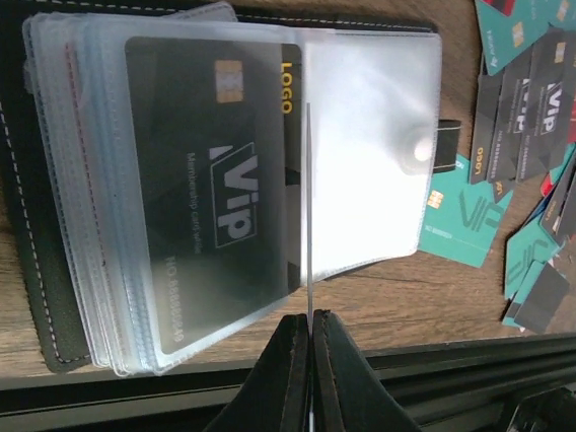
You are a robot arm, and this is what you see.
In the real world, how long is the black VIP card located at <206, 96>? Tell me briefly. Approximately 8.4cm.
